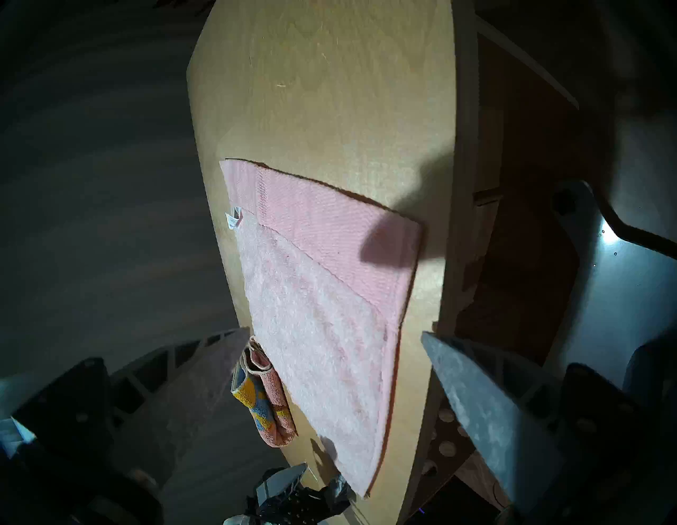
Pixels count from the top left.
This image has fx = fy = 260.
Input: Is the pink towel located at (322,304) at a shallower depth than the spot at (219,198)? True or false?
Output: true
